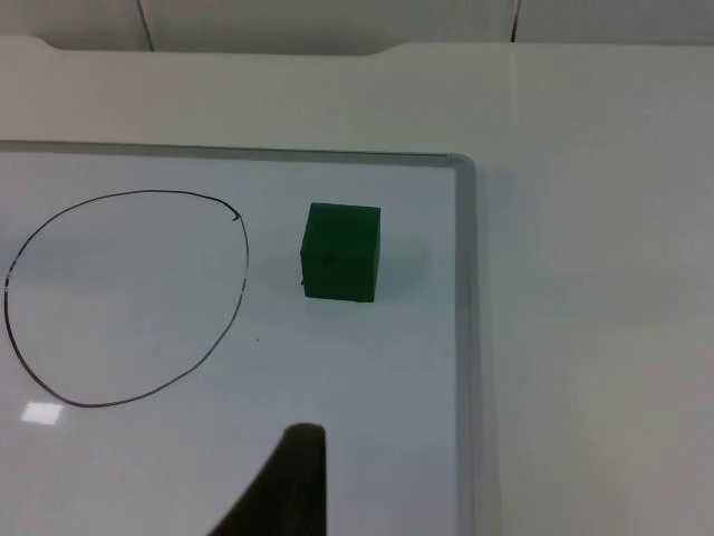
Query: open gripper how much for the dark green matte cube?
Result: 5.1 cm.
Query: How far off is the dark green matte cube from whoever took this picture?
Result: 45.3 cm.
